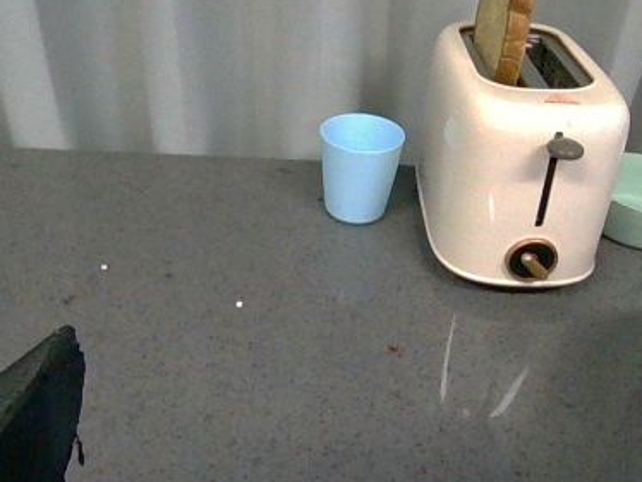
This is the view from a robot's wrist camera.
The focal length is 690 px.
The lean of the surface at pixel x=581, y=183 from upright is 3 deg.
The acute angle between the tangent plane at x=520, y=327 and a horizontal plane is 0 deg.
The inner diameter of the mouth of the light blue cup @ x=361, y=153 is 7.5 cm.
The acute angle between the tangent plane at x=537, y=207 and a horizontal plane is 86 deg.
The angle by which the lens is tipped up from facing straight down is 57 deg.
